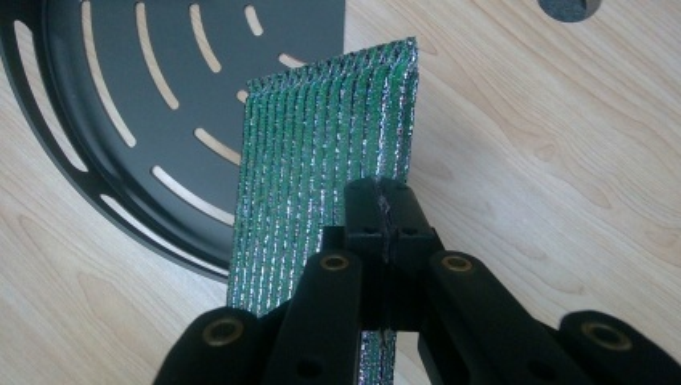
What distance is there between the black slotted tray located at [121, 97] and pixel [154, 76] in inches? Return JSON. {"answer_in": 1.1}
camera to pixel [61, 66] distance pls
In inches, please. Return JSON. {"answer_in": 9.9}
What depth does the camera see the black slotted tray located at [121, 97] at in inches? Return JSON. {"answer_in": 9.8}
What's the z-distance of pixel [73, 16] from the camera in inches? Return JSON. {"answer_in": 10.0}
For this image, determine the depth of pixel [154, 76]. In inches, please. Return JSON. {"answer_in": 9.9}
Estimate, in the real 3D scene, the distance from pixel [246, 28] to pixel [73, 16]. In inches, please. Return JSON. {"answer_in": 5.0}
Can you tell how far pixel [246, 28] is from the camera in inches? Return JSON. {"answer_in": 10.0}
